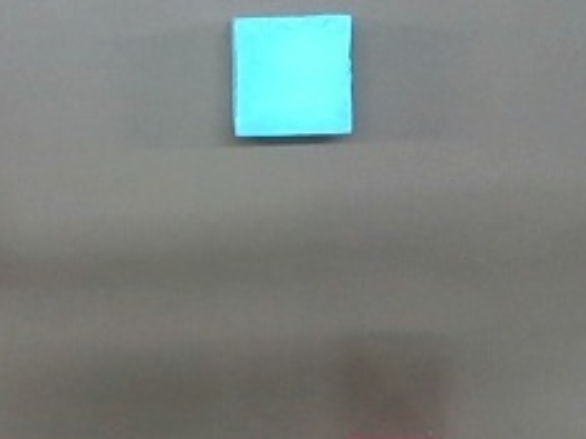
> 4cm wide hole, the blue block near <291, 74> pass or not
nope
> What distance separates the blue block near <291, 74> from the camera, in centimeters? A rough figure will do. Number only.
50
